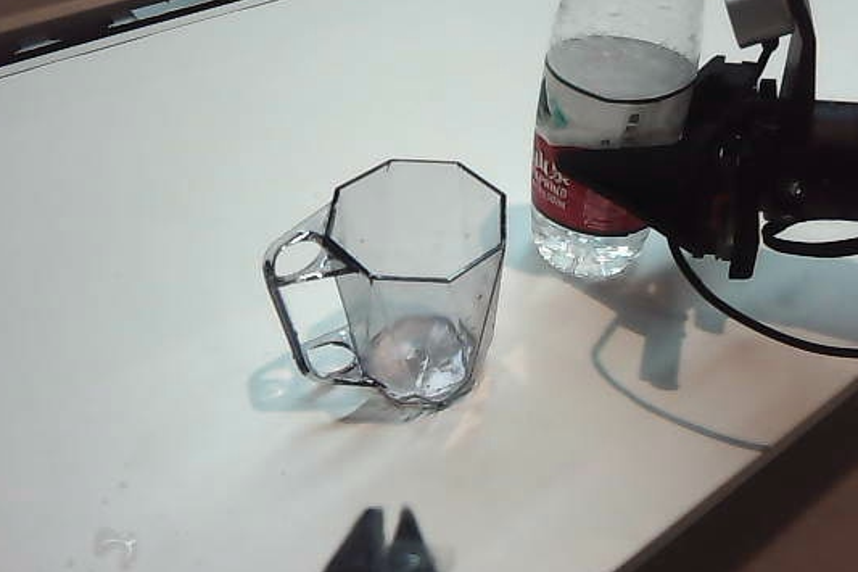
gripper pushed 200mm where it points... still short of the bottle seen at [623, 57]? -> Yes
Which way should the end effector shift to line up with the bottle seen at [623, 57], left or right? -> Right
